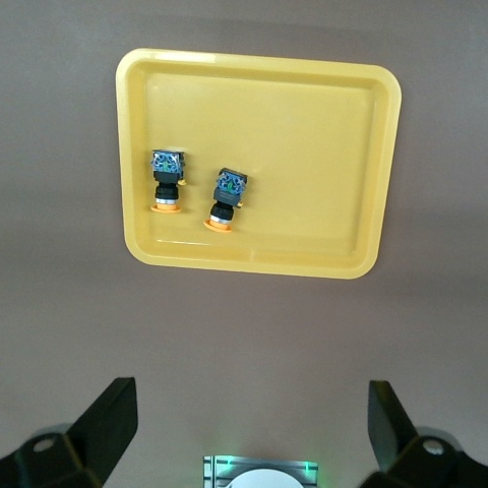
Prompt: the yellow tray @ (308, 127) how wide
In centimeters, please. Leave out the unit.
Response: 33.3

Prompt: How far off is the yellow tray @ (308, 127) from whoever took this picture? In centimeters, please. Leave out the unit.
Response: 49.4

